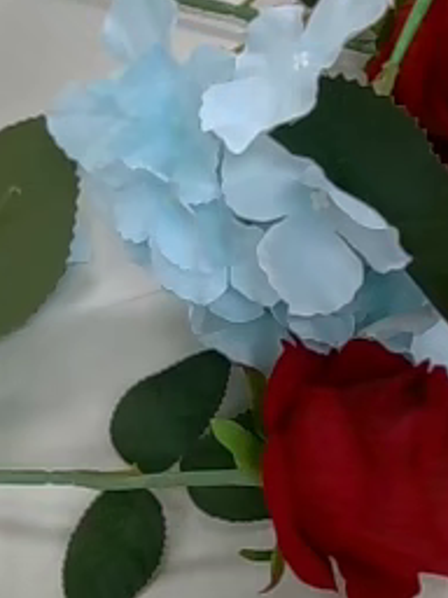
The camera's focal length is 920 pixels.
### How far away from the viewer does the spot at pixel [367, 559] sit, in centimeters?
I'd estimate 26.9 cm.

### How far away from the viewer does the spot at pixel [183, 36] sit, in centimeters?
I'd estimate 44.4 cm.

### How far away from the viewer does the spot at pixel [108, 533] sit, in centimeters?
I'd estimate 32.8 cm.

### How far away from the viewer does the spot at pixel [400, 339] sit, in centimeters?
I'd estimate 30.2 cm.

